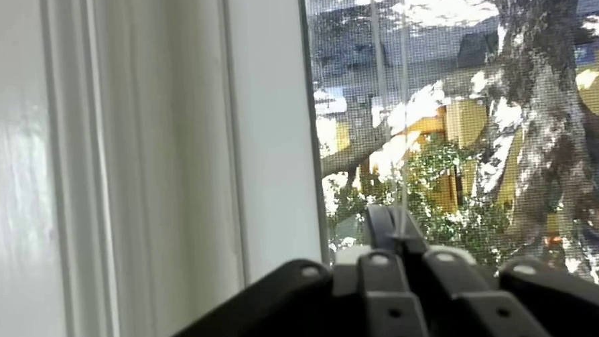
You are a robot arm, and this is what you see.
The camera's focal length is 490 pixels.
Operator: From the camera, how far is pixel 413,312?
Robot: Depth: 98 millimeters.
Operator: If I'm looking through this camera, how far away is pixel 0,23?
Robot: Pixel 0,23 sits about 188 millimeters away.
Operator: Distance from camera: which is greater, pixel 229,80 or pixel 45,17?
Robot: Pixel 229,80, it's more distant.
Operator: Please give distance of pixel 229,80 from pixel 413,312.
Robot: roughly 152 millimeters
Operator: Guess how far pixel 329,200 is from the lens.
Robot: Around 224 millimeters.
Operator: I'd like to know the distance between pixel 329,200 and pixel 142,7.
Robot: Around 116 millimeters.
